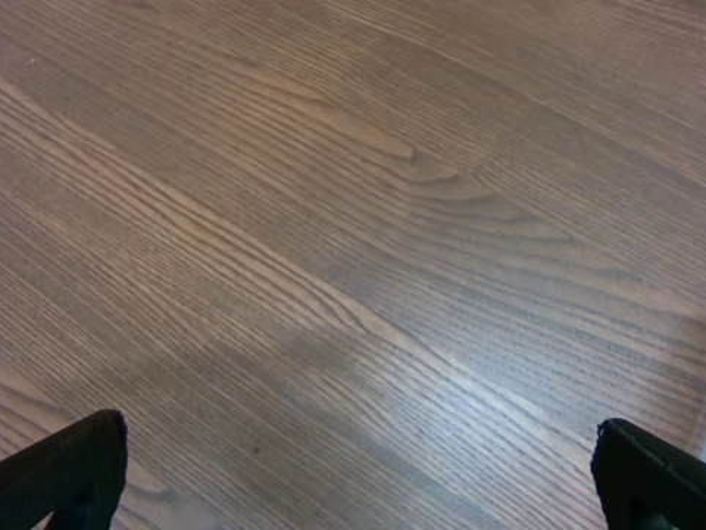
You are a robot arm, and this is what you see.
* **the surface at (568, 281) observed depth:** 328 mm.
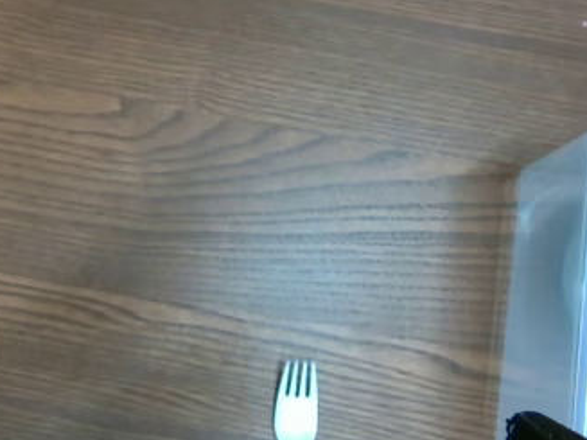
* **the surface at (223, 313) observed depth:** 355 mm.
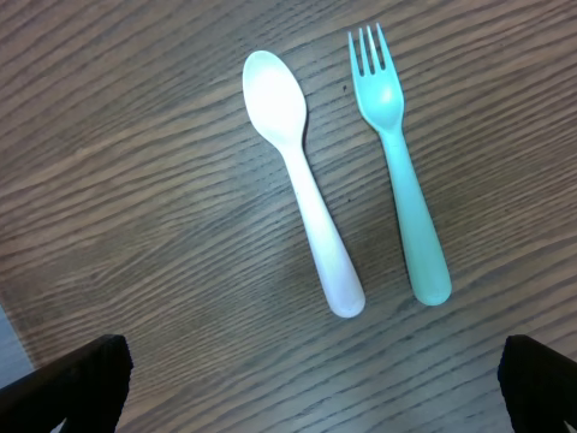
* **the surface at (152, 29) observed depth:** 233 mm.
